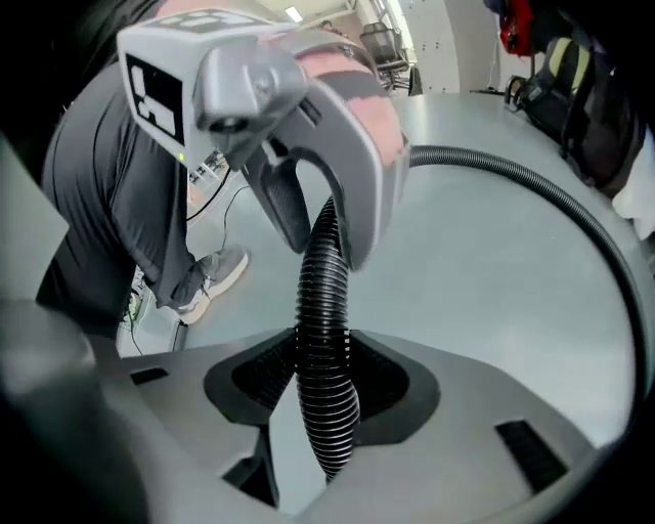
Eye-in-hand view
- depth to the hose at [324, 338]: 9.7 cm
- spatial distance the surface at [396, 231] to the hose at [324, 338]: 22.6 cm
- the surface at [233, 322] vs the surface at [338, 372] nearer camera: The surface at [338, 372]
- the surface at [266, 173] depth (from camera): 9.9 cm
